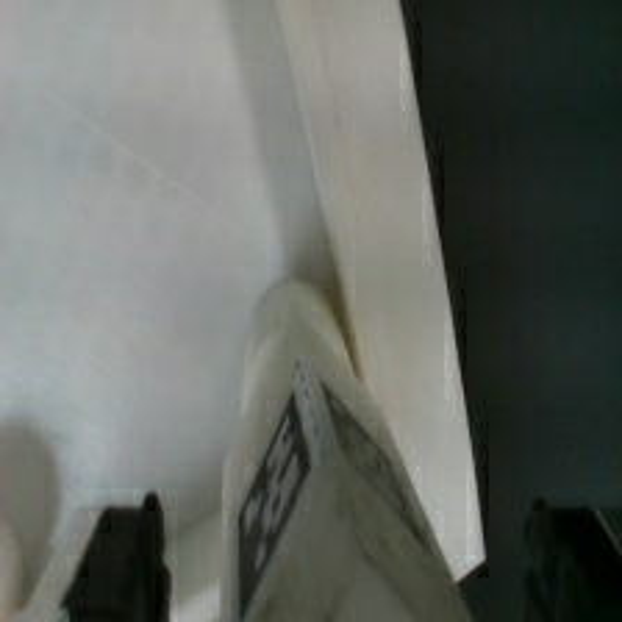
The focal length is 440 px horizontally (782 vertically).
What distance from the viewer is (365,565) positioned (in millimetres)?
55

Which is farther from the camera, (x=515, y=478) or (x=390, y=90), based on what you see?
(x=515, y=478)

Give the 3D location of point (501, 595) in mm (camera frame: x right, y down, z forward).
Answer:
(74, 65, 174)

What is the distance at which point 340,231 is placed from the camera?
4.67 inches

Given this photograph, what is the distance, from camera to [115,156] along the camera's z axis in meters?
0.13

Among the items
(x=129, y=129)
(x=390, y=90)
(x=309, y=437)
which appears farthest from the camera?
(x=129, y=129)

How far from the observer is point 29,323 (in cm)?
13.6

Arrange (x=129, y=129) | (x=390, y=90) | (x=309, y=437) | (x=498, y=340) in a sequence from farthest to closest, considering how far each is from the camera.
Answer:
(x=498, y=340) → (x=129, y=129) → (x=390, y=90) → (x=309, y=437)

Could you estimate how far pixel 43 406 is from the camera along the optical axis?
0.14 m

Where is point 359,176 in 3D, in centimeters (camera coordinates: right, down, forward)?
(1.2, -1.9, 11.5)

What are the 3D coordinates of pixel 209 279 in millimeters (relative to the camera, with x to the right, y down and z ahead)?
(-34, -5, 141)

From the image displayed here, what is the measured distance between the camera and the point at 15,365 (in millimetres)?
138

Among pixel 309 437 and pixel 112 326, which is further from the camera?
pixel 112 326

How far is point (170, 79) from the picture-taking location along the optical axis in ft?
0.43

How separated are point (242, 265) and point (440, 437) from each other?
0.07 m

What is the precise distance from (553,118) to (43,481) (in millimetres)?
182

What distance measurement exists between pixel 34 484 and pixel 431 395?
128 millimetres

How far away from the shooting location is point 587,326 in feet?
0.53

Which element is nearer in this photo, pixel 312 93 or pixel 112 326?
pixel 312 93

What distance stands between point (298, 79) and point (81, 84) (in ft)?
0.21

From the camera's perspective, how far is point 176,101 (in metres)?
0.13

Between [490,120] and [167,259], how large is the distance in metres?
0.11
